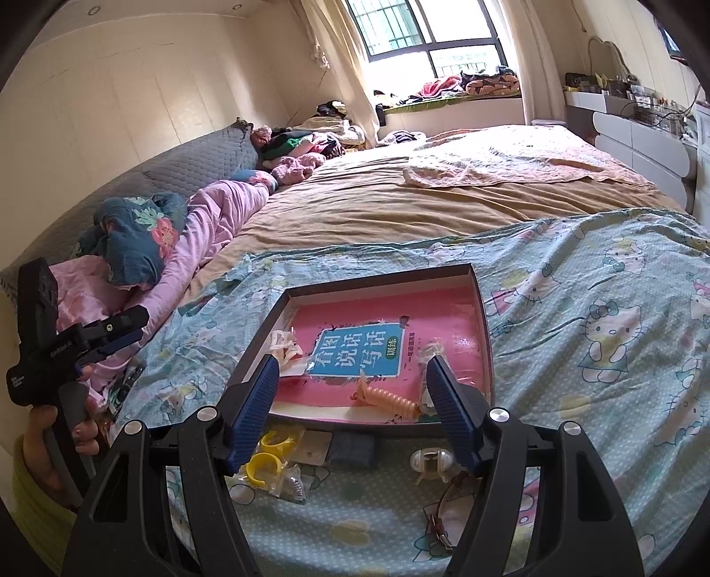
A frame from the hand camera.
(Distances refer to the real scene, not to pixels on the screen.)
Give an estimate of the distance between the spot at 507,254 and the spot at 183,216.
The 3D distance between the spot at 507,254 and the spot at 183,216 comes to 35.6 in.
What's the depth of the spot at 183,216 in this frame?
Looking through the camera, the spot at 183,216 is about 29.6 in away.
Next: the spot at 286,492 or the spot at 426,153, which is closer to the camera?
The nearer to the camera, of the spot at 286,492 and the spot at 426,153, is the spot at 286,492.
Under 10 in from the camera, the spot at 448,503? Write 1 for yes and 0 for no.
1
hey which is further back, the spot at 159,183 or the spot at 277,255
Between the spot at 159,183 and the spot at 277,255, the greater distance from the camera belongs to the spot at 159,183.
